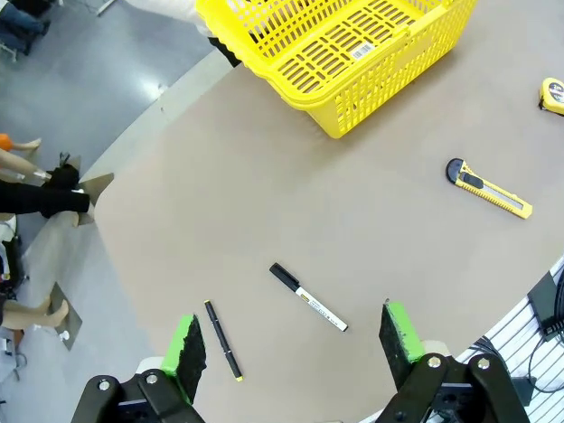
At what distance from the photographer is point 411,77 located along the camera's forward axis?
429mm

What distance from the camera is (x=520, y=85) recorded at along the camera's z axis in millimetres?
402

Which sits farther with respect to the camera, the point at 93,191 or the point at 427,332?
the point at 93,191

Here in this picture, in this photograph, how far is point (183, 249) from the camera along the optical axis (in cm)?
51.8

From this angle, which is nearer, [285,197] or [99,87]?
[285,197]

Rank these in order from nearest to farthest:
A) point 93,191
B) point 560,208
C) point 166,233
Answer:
point 560,208 < point 166,233 < point 93,191

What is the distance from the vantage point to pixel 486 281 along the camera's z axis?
37.7 centimetres

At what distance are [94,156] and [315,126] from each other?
1.897 meters

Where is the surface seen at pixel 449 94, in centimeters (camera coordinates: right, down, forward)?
(25.8, -18.1, 43.7)

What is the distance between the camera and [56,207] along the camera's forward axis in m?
1.549

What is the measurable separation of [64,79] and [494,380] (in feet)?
10.346

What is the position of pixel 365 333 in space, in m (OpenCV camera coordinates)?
(0.114, 0.166, 0.414)

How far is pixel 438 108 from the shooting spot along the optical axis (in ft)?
1.438

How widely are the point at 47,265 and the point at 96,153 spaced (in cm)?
86.6

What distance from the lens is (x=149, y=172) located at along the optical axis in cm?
57.0

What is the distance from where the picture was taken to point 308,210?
1.541 ft

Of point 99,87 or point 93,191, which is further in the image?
point 99,87

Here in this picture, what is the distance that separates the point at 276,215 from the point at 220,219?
93 millimetres

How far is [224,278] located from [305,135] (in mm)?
253

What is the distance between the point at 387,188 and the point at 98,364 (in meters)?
1.920

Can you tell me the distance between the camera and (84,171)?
1.880 meters

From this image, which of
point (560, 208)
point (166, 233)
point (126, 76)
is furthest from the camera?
point (126, 76)

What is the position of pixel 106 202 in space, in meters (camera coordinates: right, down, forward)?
(-0.353, -0.020, 0.592)
